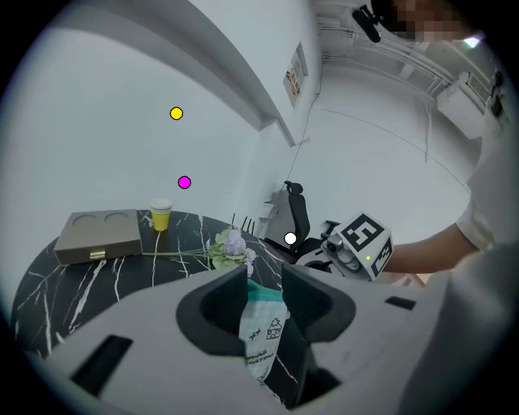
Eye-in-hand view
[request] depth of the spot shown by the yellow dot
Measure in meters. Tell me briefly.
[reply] About 0.38 meters.
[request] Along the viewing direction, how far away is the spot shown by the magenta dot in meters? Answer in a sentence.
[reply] I'd say 0.57 meters.
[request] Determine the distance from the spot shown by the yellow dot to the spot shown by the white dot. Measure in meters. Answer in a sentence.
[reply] That's roughly 1.72 meters.
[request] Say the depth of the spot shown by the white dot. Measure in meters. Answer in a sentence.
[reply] It's 1.67 meters away.
